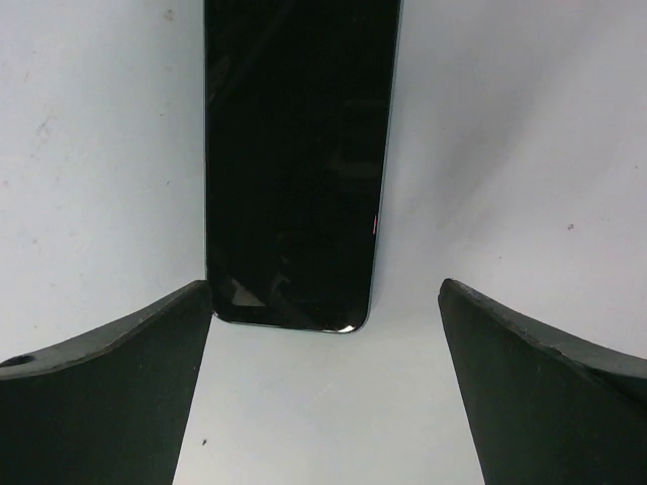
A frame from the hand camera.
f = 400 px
Which one is more in the foreground, the surface at 468,361 or the surface at 533,223?
Options: the surface at 533,223 | the surface at 468,361
the surface at 468,361
Calculate the distance from the surface at 64,46 to the surface at 533,223.
Options: 20.2 cm | 31.6 cm
20.2 cm
Could you check if the surface at 521,235 is closer to the camera than 28 cm?
Options: Yes | No
Yes
Is the surface at 86,51 in excess of 30 cm from the lens?
Options: No | Yes
No
Which would the camera see as farther away: the surface at 259,103 or the surface at 352,375?
Options: the surface at 352,375 | the surface at 259,103
the surface at 352,375
What depth does the camera see the surface at 64,46 at?
Options: 11.1 cm | 22.5 cm | 15.8 cm | 7.8 cm
15.8 cm
How long would a straight line from the surface at 86,51 to the surface at 259,103 be?
Options: 12.9 cm | 7.4 cm
7.4 cm
How far would I have to move to get from the surface at 352,375 to the surface at 468,361 in a straight line?
Options: 7.6 cm | 16.1 cm | 11.1 cm
7.6 cm
